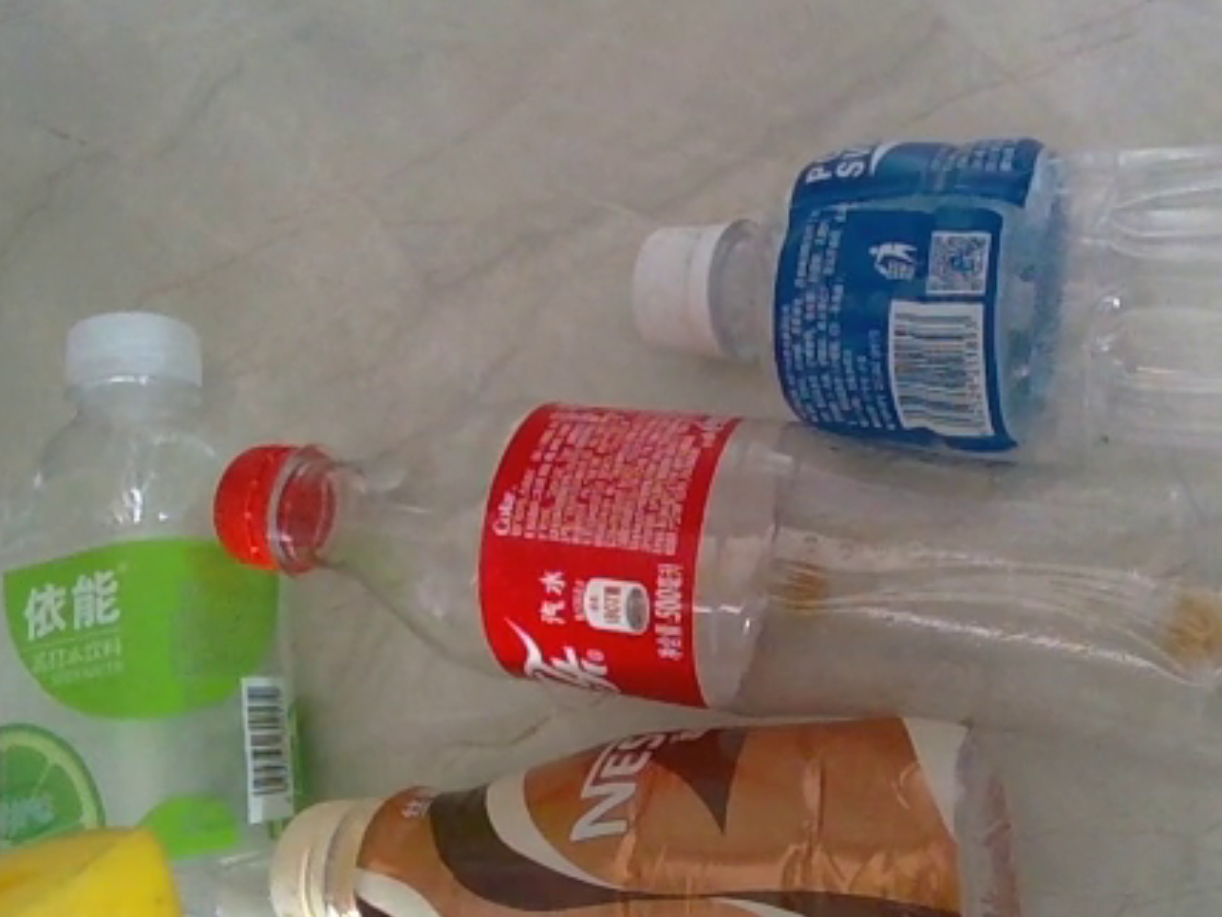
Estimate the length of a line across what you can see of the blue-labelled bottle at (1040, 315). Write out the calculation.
Physical span ≈ 5.9 cm
Opposite edges: (1032, 453), (1050, 151)
Apparent span = √((1050 - 1032)² + (453 - 151)²) = 303 px
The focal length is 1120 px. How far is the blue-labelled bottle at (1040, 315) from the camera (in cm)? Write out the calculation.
Depth = focal length · physical span / apparent span = 1120 · 5.9 / 303 = 21.8 cm
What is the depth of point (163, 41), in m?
0.357
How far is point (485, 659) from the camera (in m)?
0.236
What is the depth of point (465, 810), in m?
0.242
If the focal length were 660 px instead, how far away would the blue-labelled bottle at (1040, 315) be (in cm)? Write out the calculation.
Depth = focal length · physical span / apparent span = 660 · 5.9 / 303 = 12.9 cm
